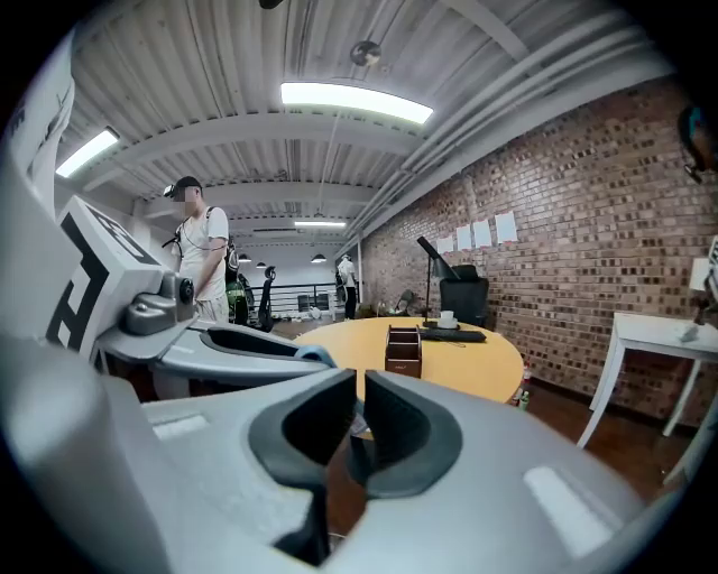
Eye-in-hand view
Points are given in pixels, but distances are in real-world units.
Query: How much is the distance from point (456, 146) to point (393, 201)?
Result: 194.8 centimetres
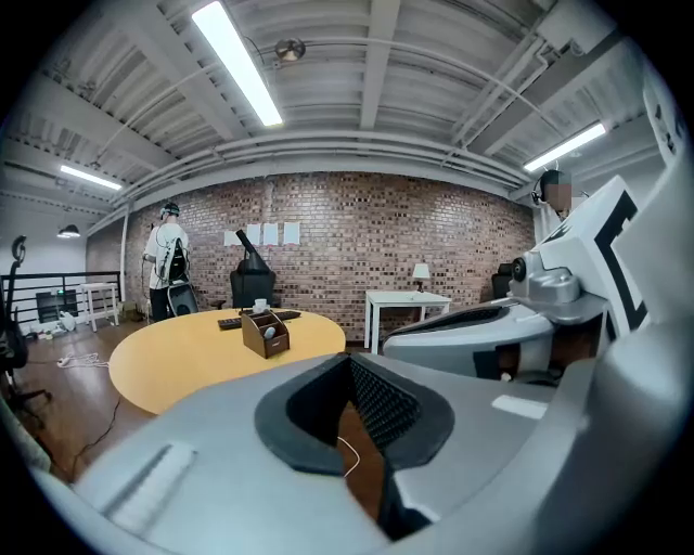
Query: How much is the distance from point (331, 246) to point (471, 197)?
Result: 238.9 centimetres
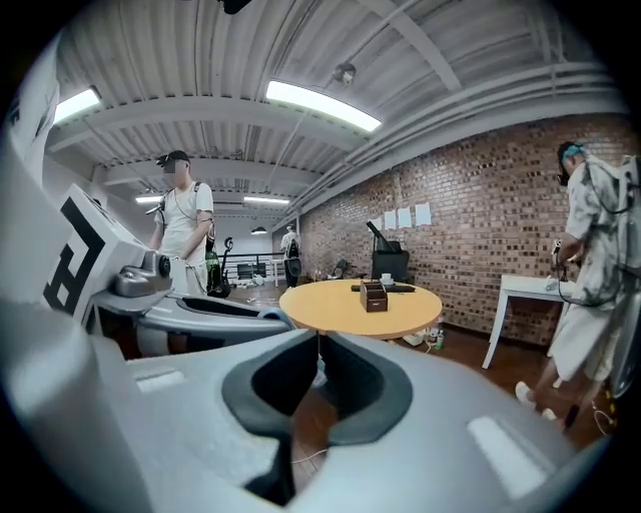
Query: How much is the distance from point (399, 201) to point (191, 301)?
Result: 260.2 centimetres
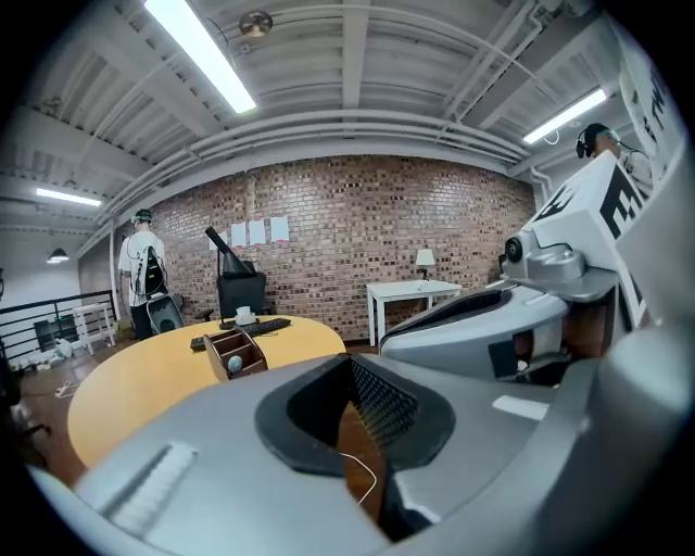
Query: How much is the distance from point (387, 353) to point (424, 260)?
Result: 191.5 centimetres
